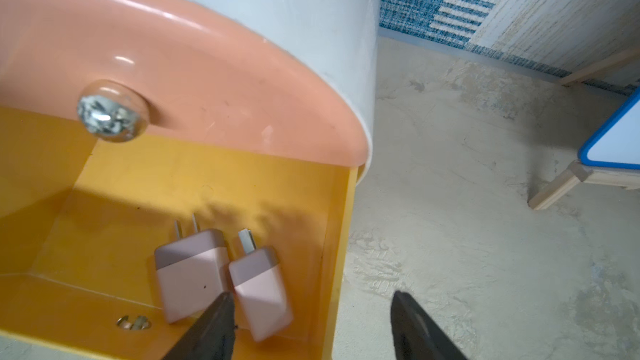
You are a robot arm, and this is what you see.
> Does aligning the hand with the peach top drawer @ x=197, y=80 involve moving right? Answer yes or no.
no
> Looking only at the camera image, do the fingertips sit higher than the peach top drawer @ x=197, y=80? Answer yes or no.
No.
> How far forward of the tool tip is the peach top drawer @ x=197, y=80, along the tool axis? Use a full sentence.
The remaining forward travel before the fingers are even with the peach top drawer @ x=197, y=80 is 2.6 centimetres.
